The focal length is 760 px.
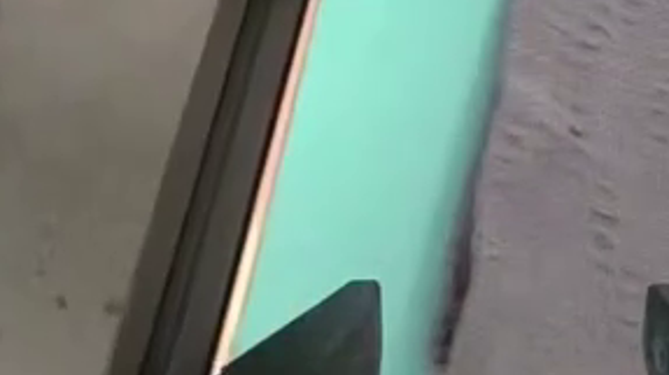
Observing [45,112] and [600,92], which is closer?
[600,92]

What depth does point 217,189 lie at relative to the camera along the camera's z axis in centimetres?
17.5

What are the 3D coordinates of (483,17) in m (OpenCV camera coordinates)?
(0.039, -0.044, 0.189)

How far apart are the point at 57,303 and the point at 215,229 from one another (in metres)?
0.769

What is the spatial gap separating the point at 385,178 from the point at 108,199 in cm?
78.9

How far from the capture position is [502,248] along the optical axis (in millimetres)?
165

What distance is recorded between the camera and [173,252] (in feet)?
0.559

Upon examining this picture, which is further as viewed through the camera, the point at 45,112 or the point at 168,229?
the point at 45,112

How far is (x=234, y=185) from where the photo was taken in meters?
0.174

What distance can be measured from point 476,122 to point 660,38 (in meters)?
0.057

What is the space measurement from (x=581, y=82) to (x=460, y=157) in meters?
0.038

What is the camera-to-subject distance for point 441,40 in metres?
0.186

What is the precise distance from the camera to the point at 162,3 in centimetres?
98.8

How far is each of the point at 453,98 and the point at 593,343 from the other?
0.066 metres

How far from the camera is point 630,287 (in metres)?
0.163

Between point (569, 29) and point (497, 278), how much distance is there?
0.070 m

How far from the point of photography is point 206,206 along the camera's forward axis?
0.175m

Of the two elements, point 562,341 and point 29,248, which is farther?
point 29,248

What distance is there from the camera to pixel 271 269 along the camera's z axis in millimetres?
167

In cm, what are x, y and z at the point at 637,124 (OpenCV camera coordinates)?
(7.5, -1.6, 17.8)

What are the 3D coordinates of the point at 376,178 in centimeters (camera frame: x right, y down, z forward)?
(1.0, -0.2, 17.4)
